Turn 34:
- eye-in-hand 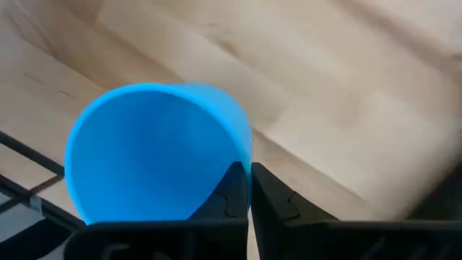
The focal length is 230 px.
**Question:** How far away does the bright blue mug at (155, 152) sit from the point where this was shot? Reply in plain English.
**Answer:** It's roughly 15.3cm from the lens.

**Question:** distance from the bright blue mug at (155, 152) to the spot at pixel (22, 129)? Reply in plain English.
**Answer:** I get 17.6cm.

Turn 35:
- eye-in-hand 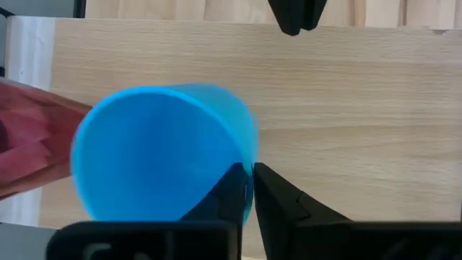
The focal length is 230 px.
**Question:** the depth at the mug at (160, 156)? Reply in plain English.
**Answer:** About 13.6cm from the camera.

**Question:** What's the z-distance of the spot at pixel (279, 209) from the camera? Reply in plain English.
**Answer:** I'd say 7.1cm.

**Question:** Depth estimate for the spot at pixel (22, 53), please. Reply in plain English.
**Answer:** About 22.1cm.

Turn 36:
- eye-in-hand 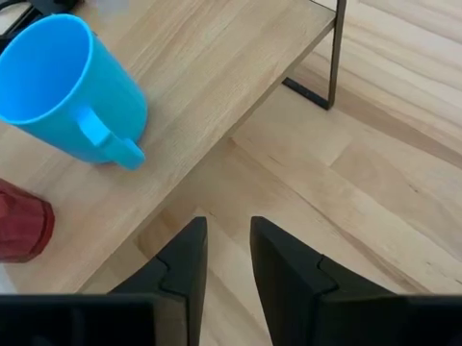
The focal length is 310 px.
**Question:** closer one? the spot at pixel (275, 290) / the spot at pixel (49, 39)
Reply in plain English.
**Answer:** The spot at pixel (275, 290) is closer to the camera.

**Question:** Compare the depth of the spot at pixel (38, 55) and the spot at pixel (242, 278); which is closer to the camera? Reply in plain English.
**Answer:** The spot at pixel (38, 55) is in front.

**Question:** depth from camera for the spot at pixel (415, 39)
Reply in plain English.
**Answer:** Somewhere near 39.9cm.

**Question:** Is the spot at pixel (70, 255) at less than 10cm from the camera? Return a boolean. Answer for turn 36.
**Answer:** false

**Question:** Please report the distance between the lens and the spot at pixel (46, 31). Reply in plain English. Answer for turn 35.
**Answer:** Estimated at 22.1cm.

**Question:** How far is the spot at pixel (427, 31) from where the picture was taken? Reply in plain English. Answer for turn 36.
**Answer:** Maybe 39.9cm.

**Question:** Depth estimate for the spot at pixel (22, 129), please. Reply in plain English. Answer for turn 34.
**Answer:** It's roughly 23.0cm from the lens.

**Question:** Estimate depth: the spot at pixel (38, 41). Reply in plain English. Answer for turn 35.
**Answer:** Somewhere near 22.1cm.

